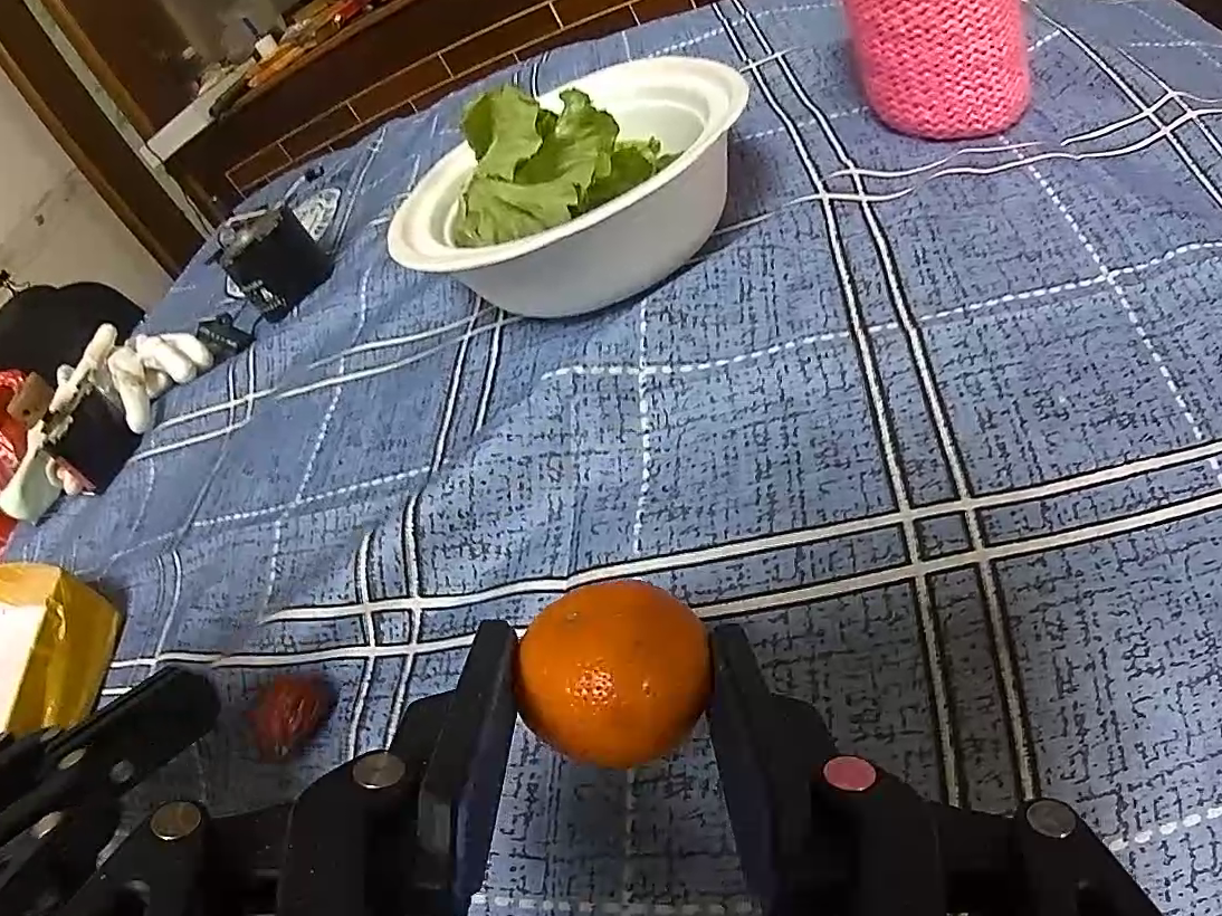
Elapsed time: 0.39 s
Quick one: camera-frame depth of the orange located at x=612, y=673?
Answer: 10.2 centimetres
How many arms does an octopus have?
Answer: Eight
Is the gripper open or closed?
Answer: Closed around an object
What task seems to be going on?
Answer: The gripper is picking up or moving an orange fruit over a table.
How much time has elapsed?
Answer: 0.39 s
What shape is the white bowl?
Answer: Oval
